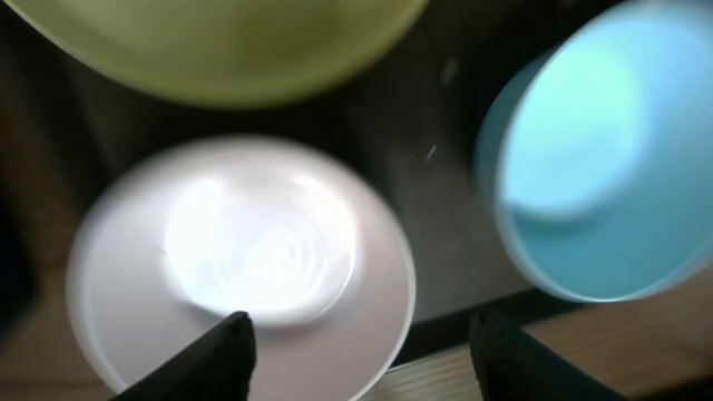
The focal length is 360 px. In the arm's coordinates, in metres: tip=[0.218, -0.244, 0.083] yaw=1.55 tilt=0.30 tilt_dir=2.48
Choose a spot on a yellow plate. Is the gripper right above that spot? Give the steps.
Yellow plate: at (218, 54)
Going straight down, the gripper lands at: (327, 239)
Gap right in the image ≈ -0.045 m
Gap up in the image ≈ 0.081 m
Image right, in the arm's axes = (cos(yaw), sin(yaw)) = (cos(1.55), sin(1.55)) = (0.021, 1.000)
Image up, in the arm's axes = (-sin(yaw), cos(yaw)) = (-1.000, 0.021)
Move = gap right * image right + gap up * image up = -0.045 * (0.021, 1.000) + 0.081 * (-1.000, 0.021) = (-0.082, -0.043) m
New position = tip + move = (0.218, -0.244) + (-0.082, -0.043) = (0.136, -0.287) m
Distance to move = sqrt((-0.082)^2 + (-0.043)^2) = 0.093 m
Lined up (within 0.02 m)? 0.093 >= 0.02, so no
